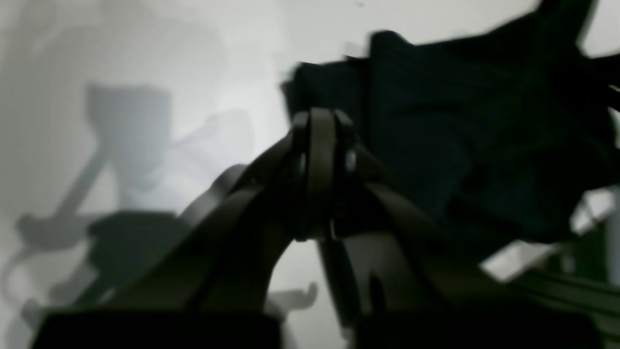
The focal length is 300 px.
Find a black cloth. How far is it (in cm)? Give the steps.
Position in the image: (476, 110)
Edges: (439, 42), (505, 243)
Span in pixels = sqrt((505 - 439)^2 + (243 - 42)^2) = 212 px
True span ≈ 20.4 cm
Depth = focal length * true span / span in pixels = 300 * 20.4 / 212 = 28.9 cm
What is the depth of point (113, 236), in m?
0.191
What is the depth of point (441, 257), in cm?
6.1
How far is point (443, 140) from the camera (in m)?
0.264
